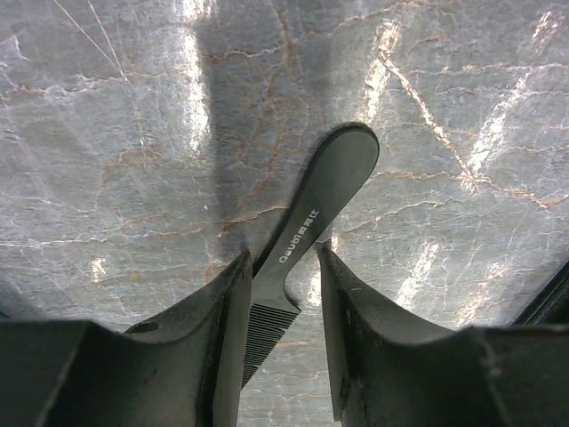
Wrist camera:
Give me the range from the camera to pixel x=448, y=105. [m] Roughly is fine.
Pixel x=448, y=105 sits about 0.11 meters away.
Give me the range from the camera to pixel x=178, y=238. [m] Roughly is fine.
Pixel x=178, y=238 sits about 0.14 meters away.
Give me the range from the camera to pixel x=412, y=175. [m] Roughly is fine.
Pixel x=412, y=175 sits about 0.13 meters away.
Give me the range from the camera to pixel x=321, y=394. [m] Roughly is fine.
Pixel x=321, y=394 sits about 0.23 meters away.
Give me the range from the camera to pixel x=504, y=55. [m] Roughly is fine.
Pixel x=504, y=55 sits about 0.10 meters away.
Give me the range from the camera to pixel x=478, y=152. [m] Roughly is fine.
Pixel x=478, y=152 sits about 0.12 meters away.
